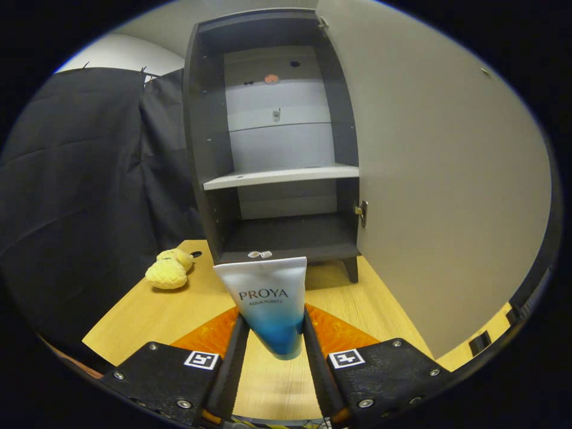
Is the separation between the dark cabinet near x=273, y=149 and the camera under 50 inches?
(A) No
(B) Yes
B
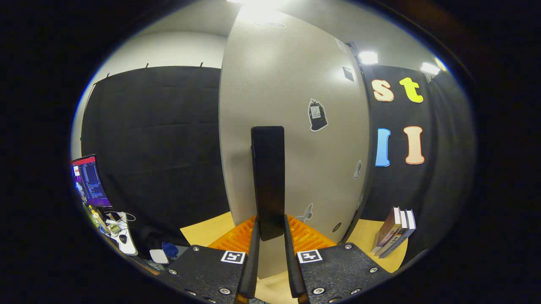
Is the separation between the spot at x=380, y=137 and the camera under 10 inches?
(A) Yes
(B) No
B
